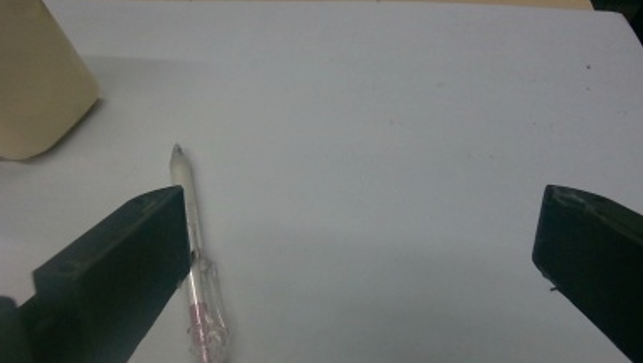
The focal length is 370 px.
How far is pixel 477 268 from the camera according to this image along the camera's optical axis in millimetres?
171

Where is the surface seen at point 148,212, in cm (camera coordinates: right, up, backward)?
(-3.5, -0.6, -7.4)

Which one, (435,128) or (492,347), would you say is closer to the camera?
(492,347)

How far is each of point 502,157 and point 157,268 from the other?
0.199 metres

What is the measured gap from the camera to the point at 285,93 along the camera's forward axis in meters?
0.274

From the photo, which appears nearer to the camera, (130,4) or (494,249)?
(494,249)

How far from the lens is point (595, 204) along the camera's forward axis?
7.4 cm

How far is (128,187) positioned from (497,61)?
27.5 centimetres

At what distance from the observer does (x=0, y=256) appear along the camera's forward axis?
0.204 meters

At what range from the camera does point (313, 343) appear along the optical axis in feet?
0.515

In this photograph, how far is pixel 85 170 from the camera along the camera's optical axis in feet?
0.794

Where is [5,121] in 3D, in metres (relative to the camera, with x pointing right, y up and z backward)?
(-0.175, 0.033, -0.203)

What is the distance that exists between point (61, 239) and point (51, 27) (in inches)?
4.81

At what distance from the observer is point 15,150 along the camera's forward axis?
218mm

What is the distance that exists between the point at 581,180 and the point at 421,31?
18.2 centimetres

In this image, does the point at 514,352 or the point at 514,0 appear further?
the point at 514,0

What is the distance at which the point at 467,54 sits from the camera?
0.283 m
